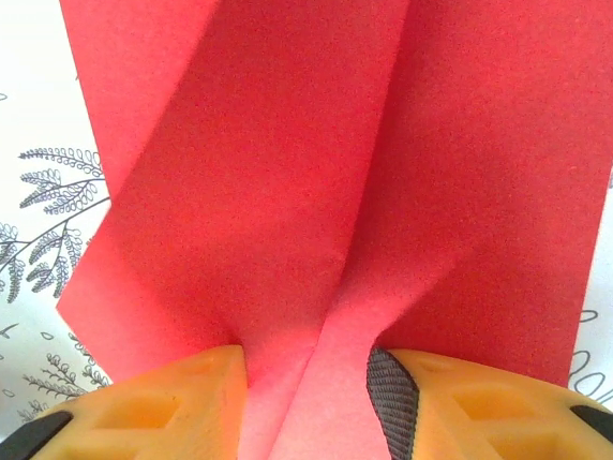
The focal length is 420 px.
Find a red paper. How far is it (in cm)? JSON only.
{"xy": [357, 141], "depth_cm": 7.3}
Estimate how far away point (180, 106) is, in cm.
8.0
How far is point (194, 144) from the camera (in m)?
0.081
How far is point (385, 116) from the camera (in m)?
0.070
